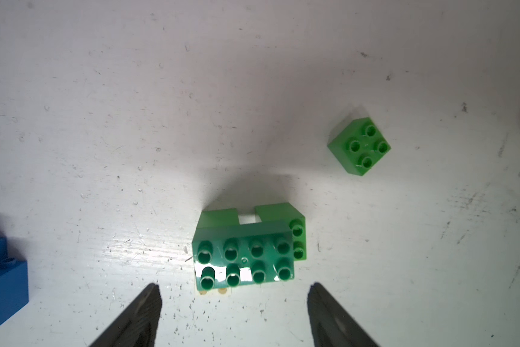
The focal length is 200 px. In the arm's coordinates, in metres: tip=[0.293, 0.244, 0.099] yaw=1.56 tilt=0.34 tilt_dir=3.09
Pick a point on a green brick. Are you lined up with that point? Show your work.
Green brick: at (241, 255)
Going straight down, the gripper lands at: (235, 263)
Gap right in the picture ≈ 0.004 m
Gap up in the picture ≈ 0.004 m
Picture right, in the arm's axes = (cos(yaw), sin(yaw)) = (cos(1.56), sin(1.56)) = (0.011, 1.000)
Picture up, in the arm's axes = (-sin(yaw), cos(yaw)) = (-1.000, 0.011)
Move = gap right * picture right + gap up * picture up = 0.004 * (0.011, 1.000) + 0.004 * (-1.000, 0.011) = (-0.004, 0.004) m
Target = tip + move = (0.293, 0.244) + (-0.004, 0.004) = (0.289, 0.248) m
Length of the move = sqrt((-0.004)^2 + 0.004^2) = 0.006 m
Lined up (within 0.02 m)? 0.006 < 0.02, so yes
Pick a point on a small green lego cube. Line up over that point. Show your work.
Small green lego cube: at (359, 146)
Going straight down, the gripper lands at: (235, 263)
Gap right in the picture ≈ 0.097 m
Gap up in the picture ≈ 0.067 m
Picture right, in the arm's axes = (cos(yaw), sin(yaw)) = (cos(1.56), sin(1.56)) = (0.011, 1.000)
Picture up, in the arm's axes = (-sin(yaw), cos(yaw)) = (-1.000, 0.011)
Move = gap right * picture right + gap up * picture up = 0.097 * (0.011, 1.000) + 0.067 * (-1.000, 0.011) = (-0.066, 0.098) m
Target = tip + move = (0.293, 0.244) + (-0.066, 0.098) = (0.227, 0.342) m
Length of the move = sqrt((-0.066)^2 + 0.098^2) = 0.118 m
Lined up already (within 0.02 m)? 0.118 >= 0.02, so no
